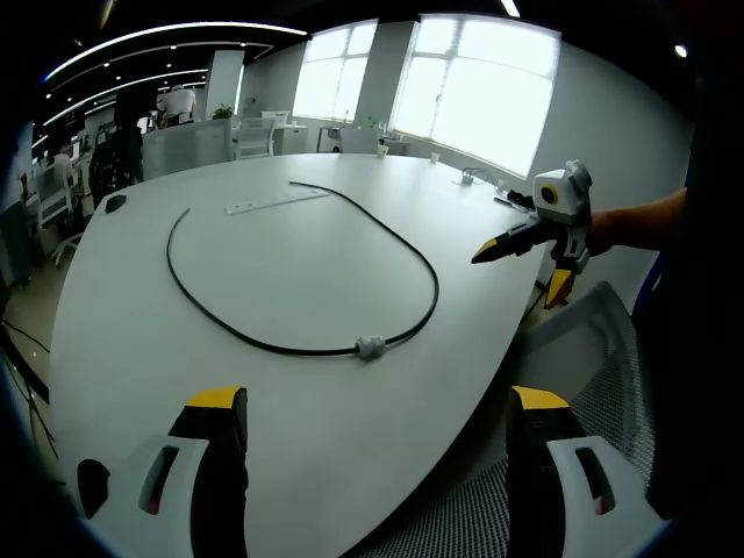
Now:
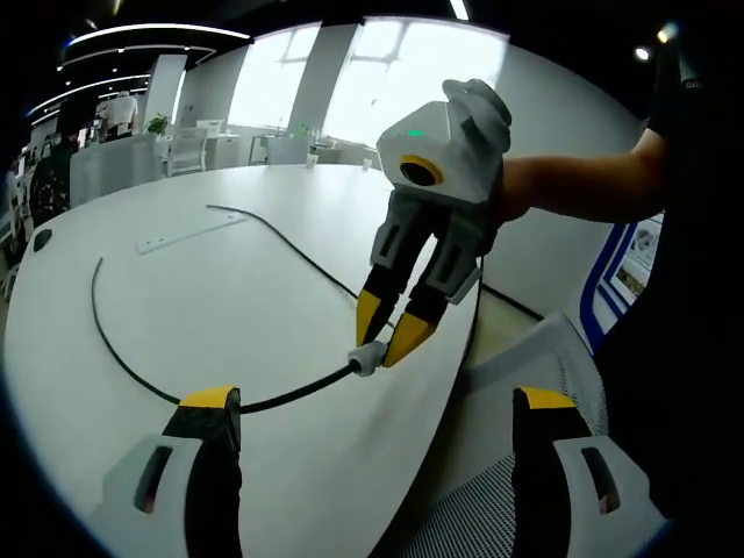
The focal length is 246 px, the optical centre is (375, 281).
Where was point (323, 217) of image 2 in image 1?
[399, 200]
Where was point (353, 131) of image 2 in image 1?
[420, 126]
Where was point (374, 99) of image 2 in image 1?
[438, 94]
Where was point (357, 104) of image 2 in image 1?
[422, 99]
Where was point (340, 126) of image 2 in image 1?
[405, 120]
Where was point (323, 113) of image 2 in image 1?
[389, 107]
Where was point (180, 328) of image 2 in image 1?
[274, 271]
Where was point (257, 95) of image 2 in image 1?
[321, 89]
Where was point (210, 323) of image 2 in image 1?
[304, 269]
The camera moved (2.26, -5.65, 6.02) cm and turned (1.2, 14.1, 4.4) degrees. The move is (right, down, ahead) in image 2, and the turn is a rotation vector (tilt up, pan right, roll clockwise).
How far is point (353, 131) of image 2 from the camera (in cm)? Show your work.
Match in image 1: (420, 126)
Lens distortion: too large to triangulate
Estimated depth ~ 256.1 cm
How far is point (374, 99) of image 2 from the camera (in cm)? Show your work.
Match in image 1: (438, 94)
Lens distortion: too large to triangulate
Estimated depth ~ 226.9 cm
